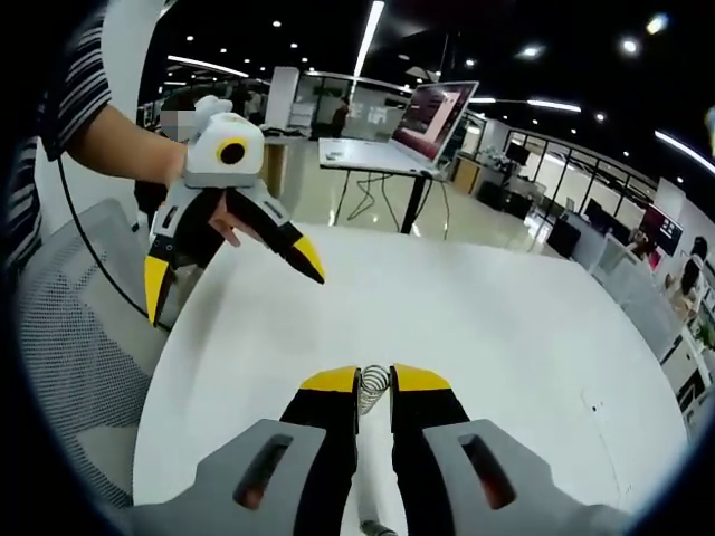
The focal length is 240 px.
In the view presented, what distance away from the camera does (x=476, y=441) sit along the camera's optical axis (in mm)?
47

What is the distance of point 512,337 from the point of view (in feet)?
1.036

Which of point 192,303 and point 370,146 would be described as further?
point 370,146

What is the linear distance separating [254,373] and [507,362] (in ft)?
1.060

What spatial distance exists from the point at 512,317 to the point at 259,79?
6604mm

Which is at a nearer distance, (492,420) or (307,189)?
(492,420)

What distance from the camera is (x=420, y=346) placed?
28.0cm

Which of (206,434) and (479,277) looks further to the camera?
(479,277)

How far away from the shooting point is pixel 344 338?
0.272m

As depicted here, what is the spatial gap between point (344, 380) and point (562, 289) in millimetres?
681

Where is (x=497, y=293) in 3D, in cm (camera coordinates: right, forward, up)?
(25.8, 41.6, -5.5)

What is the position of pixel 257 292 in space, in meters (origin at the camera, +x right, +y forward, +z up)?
(-0.153, 0.305, -0.038)

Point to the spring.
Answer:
(375, 398)

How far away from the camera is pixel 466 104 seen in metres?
0.395

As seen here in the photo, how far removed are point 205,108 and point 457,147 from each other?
5878 mm

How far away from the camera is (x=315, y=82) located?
14.469 ft

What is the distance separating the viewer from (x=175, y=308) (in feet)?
0.768

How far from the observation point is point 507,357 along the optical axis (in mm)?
279
